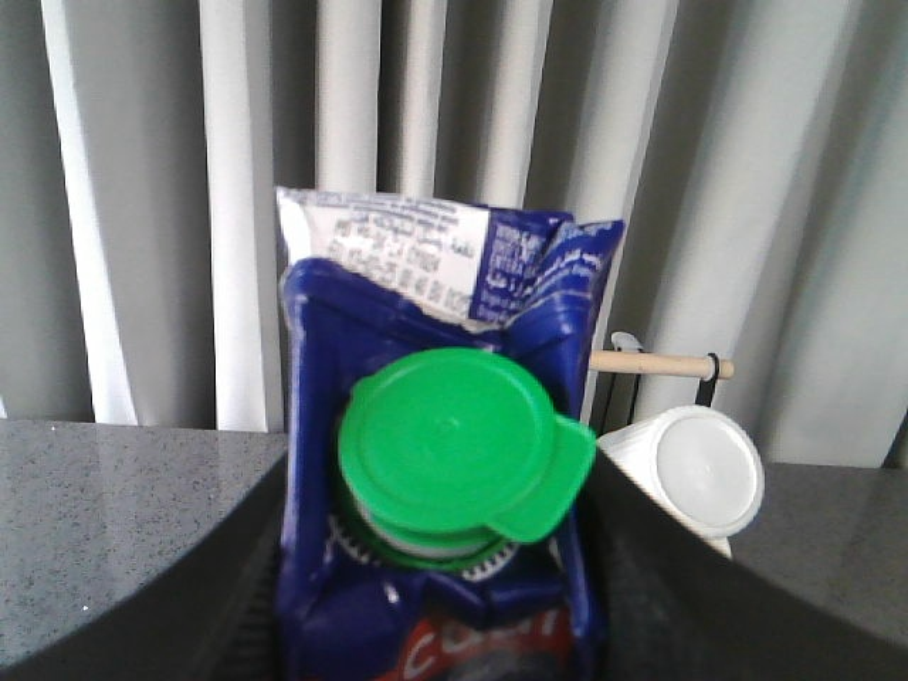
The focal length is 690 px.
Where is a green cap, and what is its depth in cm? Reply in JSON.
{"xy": [461, 461], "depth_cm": 8.5}
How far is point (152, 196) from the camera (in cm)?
55.2
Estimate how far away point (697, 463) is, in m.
0.399
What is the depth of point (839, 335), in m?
0.635
